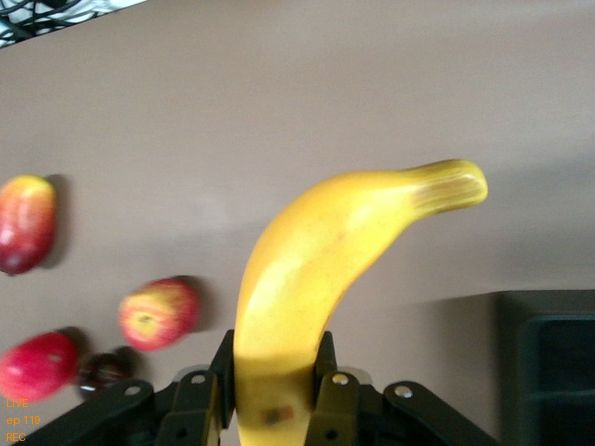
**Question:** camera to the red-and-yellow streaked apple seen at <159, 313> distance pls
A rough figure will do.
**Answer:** 36 cm

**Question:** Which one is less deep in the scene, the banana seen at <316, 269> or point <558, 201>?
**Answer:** the banana seen at <316, 269>

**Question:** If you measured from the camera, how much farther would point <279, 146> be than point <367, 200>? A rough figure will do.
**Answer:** 25 cm

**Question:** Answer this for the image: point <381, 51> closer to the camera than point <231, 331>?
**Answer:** no

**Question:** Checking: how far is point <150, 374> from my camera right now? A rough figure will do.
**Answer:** 44 cm

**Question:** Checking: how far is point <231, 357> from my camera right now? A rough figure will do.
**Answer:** 14 cm

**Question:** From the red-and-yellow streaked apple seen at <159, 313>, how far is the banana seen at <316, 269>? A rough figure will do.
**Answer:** 28 cm

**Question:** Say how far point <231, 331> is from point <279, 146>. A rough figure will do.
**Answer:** 26 cm

